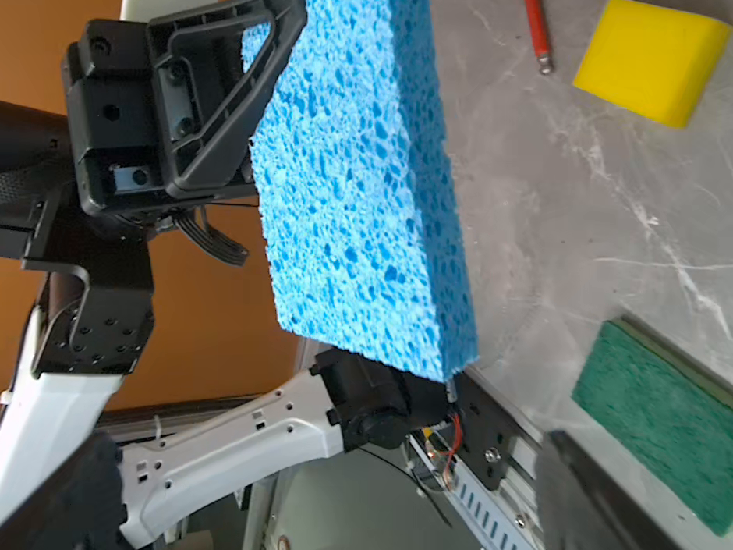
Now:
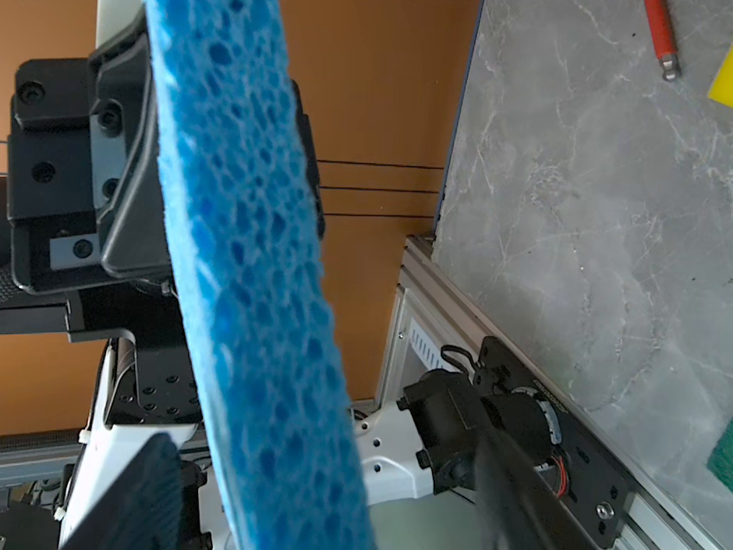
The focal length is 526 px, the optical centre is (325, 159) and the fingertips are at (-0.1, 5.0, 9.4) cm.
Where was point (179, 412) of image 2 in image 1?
[105, 359]
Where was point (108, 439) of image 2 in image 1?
[34, 391]
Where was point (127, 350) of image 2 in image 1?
[67, 294]
